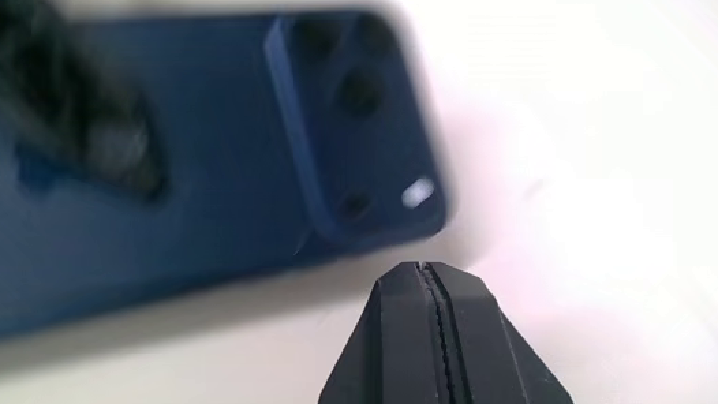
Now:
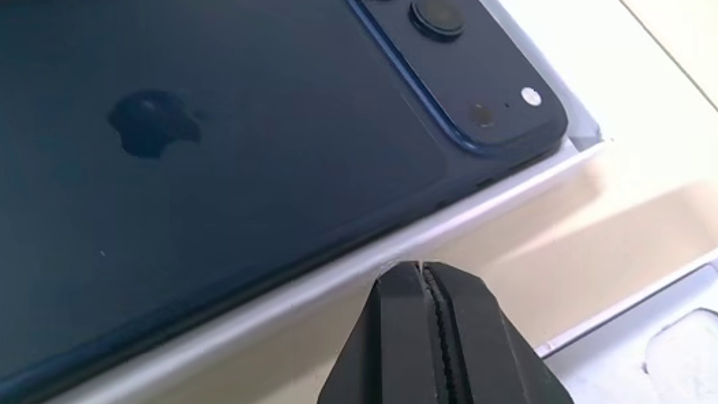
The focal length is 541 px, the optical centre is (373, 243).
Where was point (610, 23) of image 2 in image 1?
out of view
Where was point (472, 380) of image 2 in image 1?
on the gripper
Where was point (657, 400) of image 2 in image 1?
out of view
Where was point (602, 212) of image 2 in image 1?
out of view
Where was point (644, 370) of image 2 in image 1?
out of view
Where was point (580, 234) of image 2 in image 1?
out of view
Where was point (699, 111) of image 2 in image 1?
out of view
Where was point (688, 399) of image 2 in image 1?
out of view
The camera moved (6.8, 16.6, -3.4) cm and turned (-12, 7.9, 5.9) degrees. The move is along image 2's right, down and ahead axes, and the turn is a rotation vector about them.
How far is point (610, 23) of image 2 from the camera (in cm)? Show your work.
Match in image 1: out of view, so can't triangulate
Estimated depth ≈ 24.3 cm
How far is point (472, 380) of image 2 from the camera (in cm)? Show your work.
Match in image 1: it moves with the camera, so can't triangulate
Estimated depth ≈ 6.4 cm
